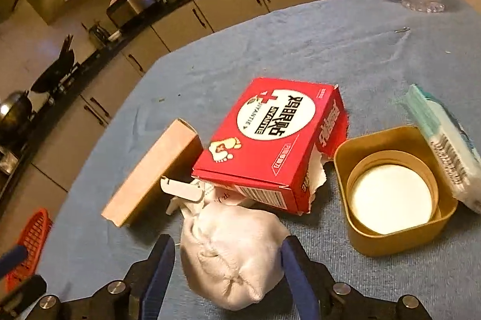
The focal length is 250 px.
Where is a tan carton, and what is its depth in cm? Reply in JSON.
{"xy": [155, 172], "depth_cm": 18.6}
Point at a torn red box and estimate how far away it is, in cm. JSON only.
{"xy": [271, 140], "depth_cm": 15.1}
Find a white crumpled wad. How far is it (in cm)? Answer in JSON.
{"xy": [231, 260], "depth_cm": 10.2}
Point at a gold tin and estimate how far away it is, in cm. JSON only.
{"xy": [391, 192], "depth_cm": 12.5}
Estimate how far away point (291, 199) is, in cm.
12.8
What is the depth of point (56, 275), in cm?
23.6
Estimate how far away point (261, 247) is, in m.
0.107
